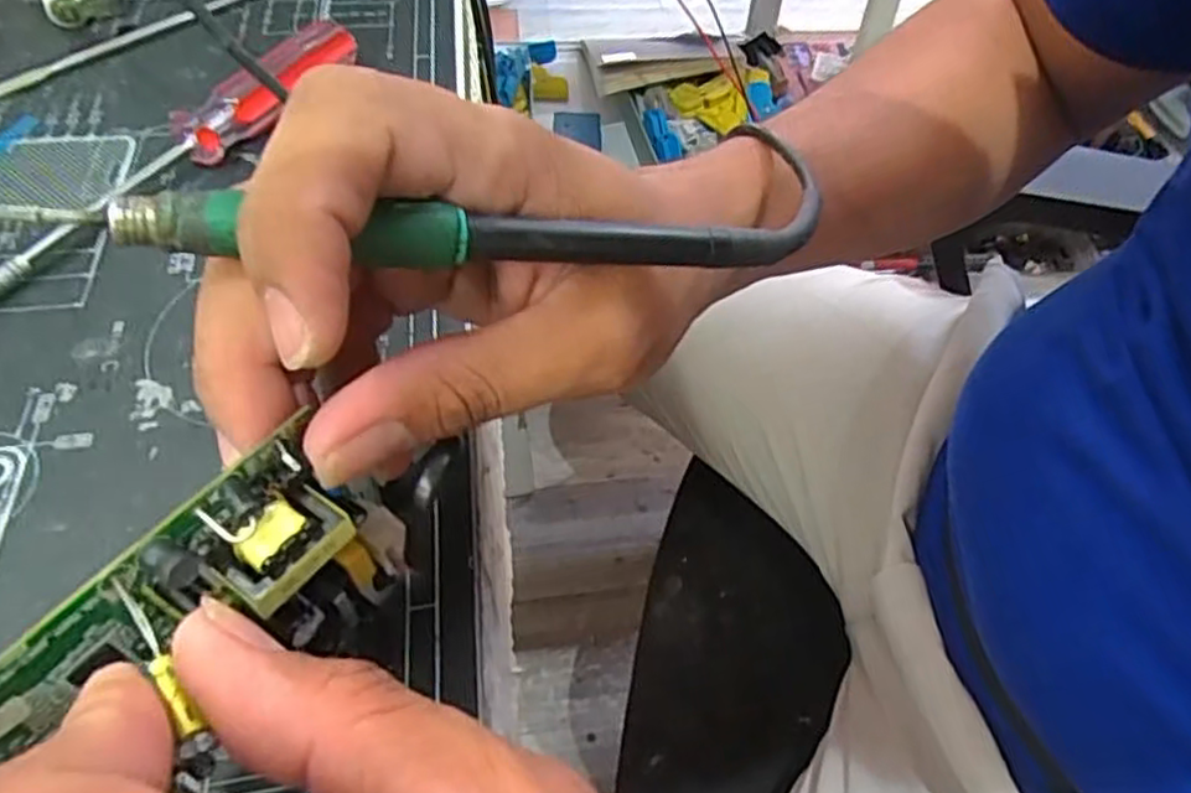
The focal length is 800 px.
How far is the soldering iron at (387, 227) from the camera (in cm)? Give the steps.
Edge pixels: (4, 223), (785, 145)
Physical size parallel to the image plane ≈ 16.8 cm
Size in the image = √((785 − 4)² + (223 − 145)²) = 785 px
Depth = focal length × physical size / size in the image = 800 × 16.8 / 785 = 17.1 cm
